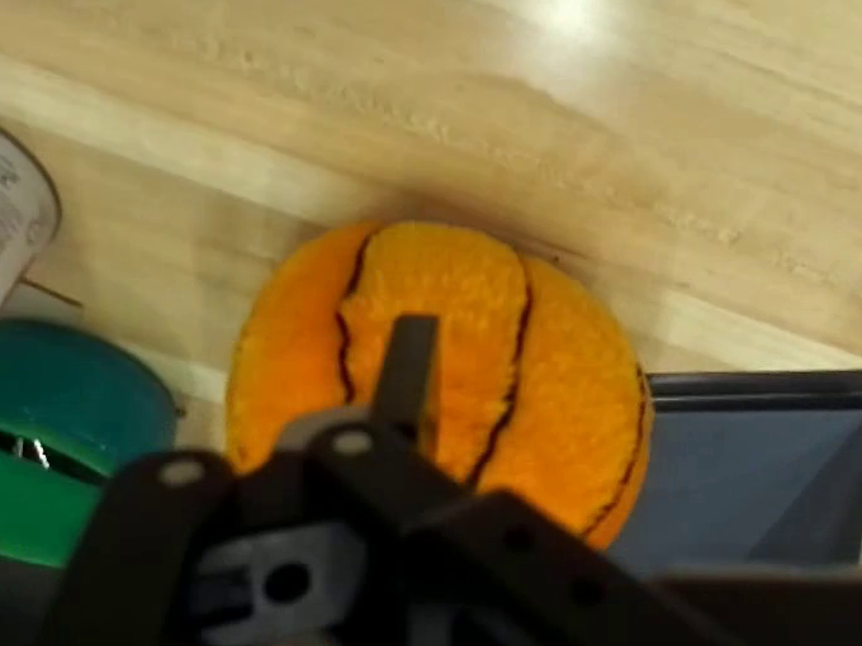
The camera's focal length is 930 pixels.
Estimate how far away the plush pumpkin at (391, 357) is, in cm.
27.9
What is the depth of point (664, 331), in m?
0.34
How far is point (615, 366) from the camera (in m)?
0.27
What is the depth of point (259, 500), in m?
0.11
